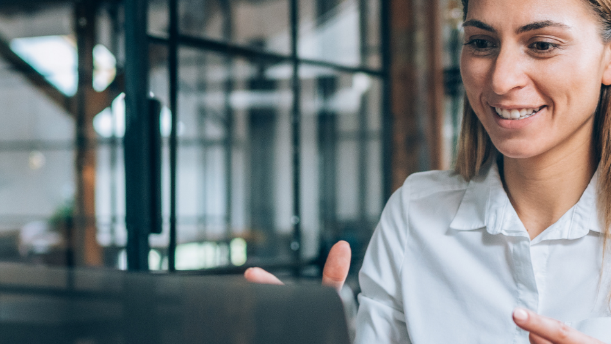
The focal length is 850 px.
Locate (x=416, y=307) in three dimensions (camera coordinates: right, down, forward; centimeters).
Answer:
(17, 21, 131)

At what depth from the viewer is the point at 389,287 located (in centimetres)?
136

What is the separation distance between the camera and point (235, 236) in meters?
8.61

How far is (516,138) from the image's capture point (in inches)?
47.6

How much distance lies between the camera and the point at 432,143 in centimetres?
466

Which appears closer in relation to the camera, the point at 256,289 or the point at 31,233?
the point at 256,289

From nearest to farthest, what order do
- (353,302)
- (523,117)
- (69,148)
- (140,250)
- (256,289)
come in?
(256,289)
(523,117)
(140,250)
(353,302)
(69,148)

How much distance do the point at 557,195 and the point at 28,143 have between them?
9009 millimetres

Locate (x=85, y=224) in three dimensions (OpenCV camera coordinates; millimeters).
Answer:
(-1994, 473, 7775)

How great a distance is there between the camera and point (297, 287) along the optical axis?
0.70 metres

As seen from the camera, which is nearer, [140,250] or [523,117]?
[523,117]

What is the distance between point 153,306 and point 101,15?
7.94 meters

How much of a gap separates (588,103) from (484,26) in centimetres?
19

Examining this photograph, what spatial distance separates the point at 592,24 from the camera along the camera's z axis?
1.17m

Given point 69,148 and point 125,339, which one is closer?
point 125,339

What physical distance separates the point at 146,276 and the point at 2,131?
9348 millimetres

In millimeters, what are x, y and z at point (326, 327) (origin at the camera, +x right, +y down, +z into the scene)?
(17, 125, 693)

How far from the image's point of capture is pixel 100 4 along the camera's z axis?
8368 millimetres

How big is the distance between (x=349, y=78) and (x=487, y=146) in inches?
120

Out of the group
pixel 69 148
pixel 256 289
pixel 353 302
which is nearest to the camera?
pixel 256 289

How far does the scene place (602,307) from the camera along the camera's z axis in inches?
46.6

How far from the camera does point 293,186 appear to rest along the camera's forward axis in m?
3.98

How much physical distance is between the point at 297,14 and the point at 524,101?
2707 millimetres
